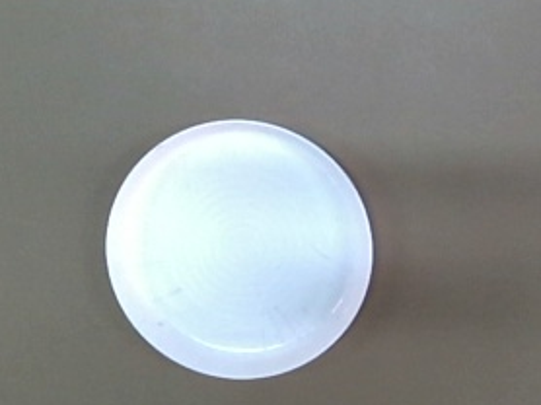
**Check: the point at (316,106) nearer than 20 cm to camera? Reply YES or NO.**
NO.

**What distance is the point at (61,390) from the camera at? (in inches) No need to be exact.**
23

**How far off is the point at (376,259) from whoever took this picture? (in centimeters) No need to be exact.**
54

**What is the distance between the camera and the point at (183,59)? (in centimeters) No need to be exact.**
53

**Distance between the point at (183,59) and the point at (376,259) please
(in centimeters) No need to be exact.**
19

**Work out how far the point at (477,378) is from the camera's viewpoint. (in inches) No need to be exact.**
21

